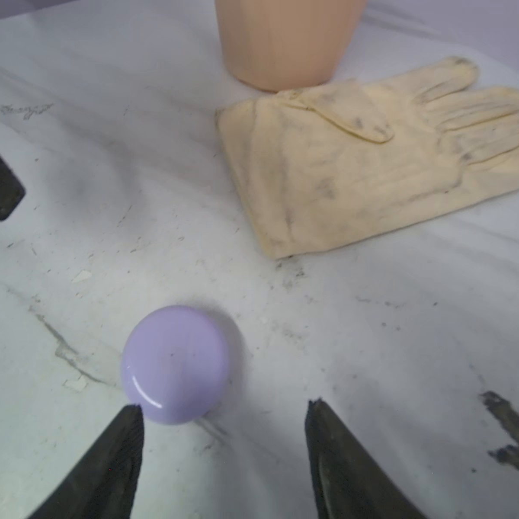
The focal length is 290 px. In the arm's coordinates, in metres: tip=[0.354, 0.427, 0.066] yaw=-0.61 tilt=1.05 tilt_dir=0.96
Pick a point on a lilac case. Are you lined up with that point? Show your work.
Lilac case: at (177, 363)
Going straight down, the gripper lands at: (217, 428)
Offset right in the image: about -0.018 m
Offset up in the image: about 0.023 m
Image right, in the arm's axes = (cos(yaw), sin(yaw)) = (cos(-0.61), sin(-0.61)) = (0.820, -0.573)
Image up, in the arm's axes = (-sin(yaw), cos(yaw)) = (0.573, 0.820)
Move = offset right * image right + offset up * image up = -0.018 * (0.820, -0.573) + 0.023 * (0.573, 0.820) = (-0.002, 0.029) m
New position = tip + move = (0.354, 0.427) + (-0.002, 0.029) = (0.352, 0.456) m
Length of the move = sqrt((-0.002)^2 + 0.029^2) = 0.029 m
Lined up (within 0.02 m)? 0.029 >= 0.02, so no
